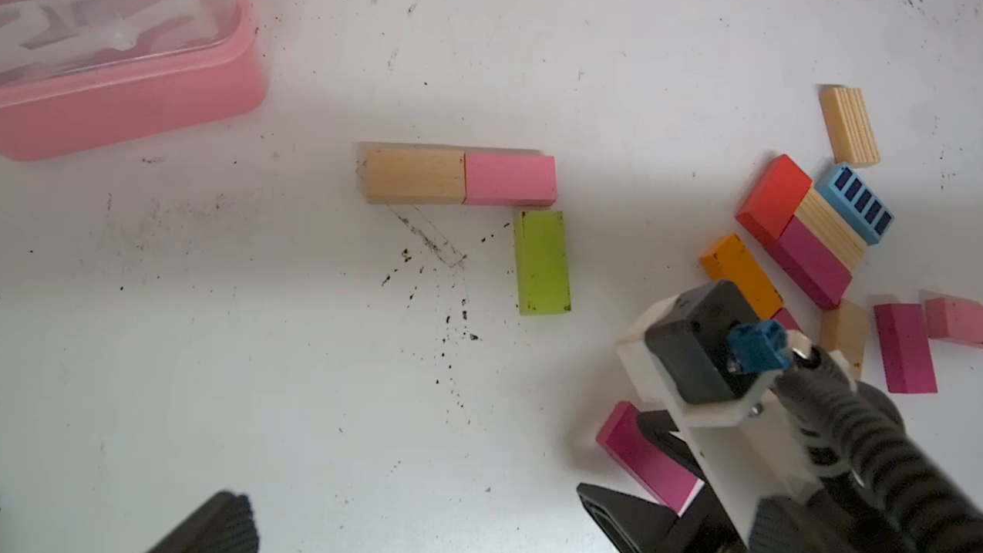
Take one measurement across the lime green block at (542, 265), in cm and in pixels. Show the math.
Physical size ≈ 6.0 cm
Edge pixels: (538, 210), (546, 314)
Size in the image = sqrt((546 - 538)^2 + (314 - 210)^2) = 104 px
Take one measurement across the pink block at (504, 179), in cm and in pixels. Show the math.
Physical size ≈ 5.8 cm
Edge pixels: (465, 178), (556, 181)
Size in the image = sqrt((556 - 465)^2 + (181 - 178)^2) = 91 px
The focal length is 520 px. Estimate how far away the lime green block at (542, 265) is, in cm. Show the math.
Depth = focal length * physical size / size in the image = 520 * 6.0 / 104 = 30.0 cm
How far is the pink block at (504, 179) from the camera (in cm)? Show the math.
Depth = focal length * physical size / size in the image = 520 * 5.8 / 91 = 33.1 cm
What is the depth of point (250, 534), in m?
0.10
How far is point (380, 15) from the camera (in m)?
0.35
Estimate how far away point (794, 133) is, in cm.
40.7
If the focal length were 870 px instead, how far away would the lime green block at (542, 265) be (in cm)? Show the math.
Depth = focal length * physical size / size in the image = 870 * 6.0 / 104 = 50.2 cm
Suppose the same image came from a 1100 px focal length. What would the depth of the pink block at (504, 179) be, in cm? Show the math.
Depth = focal length * physical size / size in the image = 1100 * 5.8 / 91 = 70.1 cm
